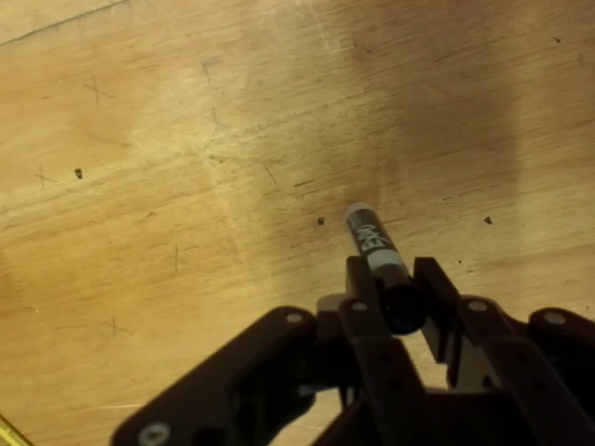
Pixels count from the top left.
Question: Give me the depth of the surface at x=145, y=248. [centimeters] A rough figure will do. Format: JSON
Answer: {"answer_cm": 28}

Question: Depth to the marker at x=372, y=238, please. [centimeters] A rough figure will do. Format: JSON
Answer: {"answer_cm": 20}

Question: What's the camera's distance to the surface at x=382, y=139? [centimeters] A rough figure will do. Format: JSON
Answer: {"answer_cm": 24}

